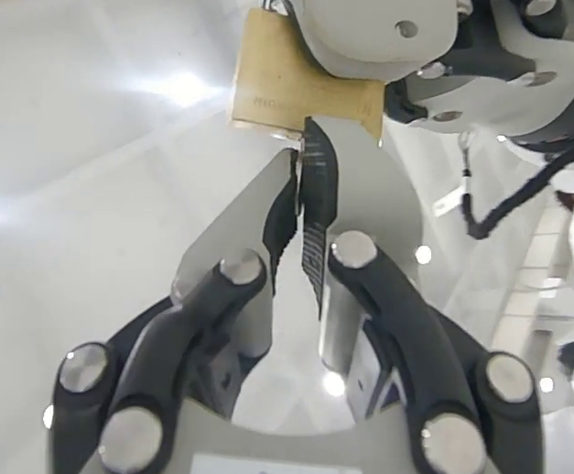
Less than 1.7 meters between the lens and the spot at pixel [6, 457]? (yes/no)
No.
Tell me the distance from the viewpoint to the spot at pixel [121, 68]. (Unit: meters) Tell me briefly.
I'd say 2.90 meters.
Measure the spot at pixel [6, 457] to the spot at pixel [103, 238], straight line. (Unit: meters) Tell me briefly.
~1.30 meters
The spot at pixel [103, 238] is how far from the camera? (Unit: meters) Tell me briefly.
It's 2.91 meters away.
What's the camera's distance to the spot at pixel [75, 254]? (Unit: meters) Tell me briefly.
I'd estimate 2.72 meters.
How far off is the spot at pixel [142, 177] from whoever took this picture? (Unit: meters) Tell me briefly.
I'd estimate 3.07 meters.
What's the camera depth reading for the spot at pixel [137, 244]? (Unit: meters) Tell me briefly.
Its depth is about 3.09 meters.
